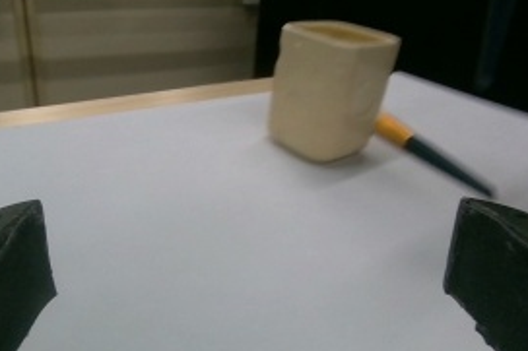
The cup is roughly 0.098 m across.
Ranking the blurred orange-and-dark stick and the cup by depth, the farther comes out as the blurred orange-and-dark stick.
